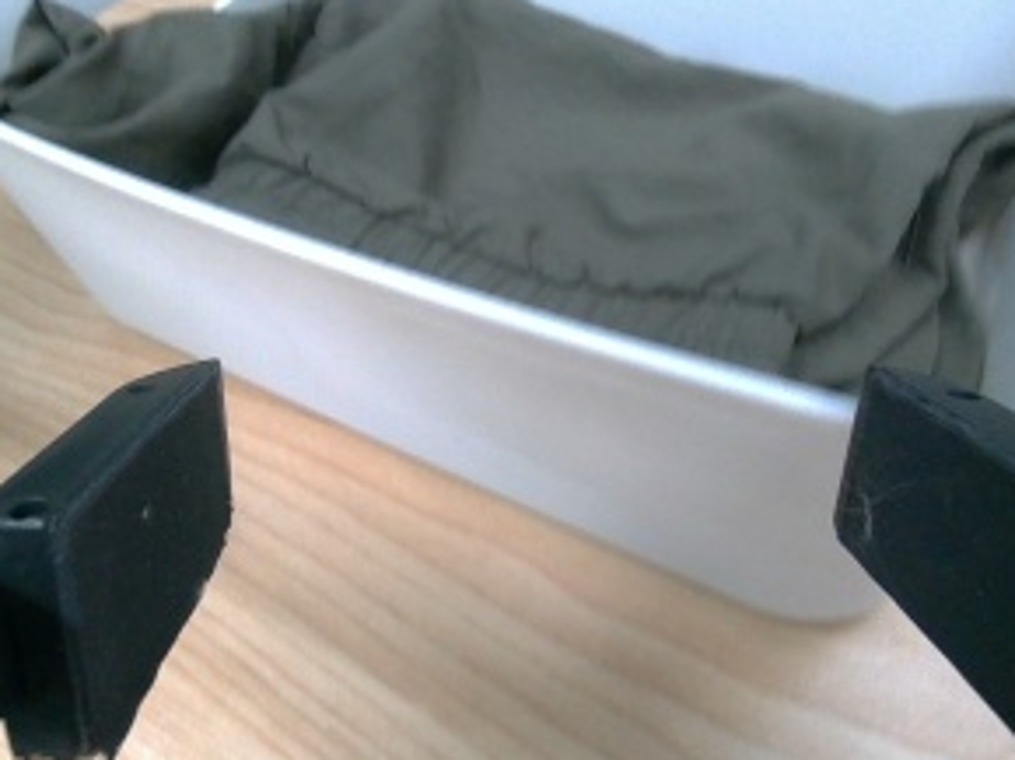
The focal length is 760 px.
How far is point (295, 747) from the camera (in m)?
0.173
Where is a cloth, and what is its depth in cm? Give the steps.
Location: (691, 204)
Edge pixels: (258, 80), (954, 253)
Span in pixels = √((954 − 258)² + (253 − 80)²) = 717 px
Physical span ≈ 20.5 cm
Distance from the camera = focal length × physical span ÷ span in pixels = 760 × 20.5 ÷ 717 = 21.7 cm
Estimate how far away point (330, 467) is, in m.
0.216
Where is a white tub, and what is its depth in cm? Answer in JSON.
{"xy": [677, 450], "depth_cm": 13.9}
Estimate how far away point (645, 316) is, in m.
0.186
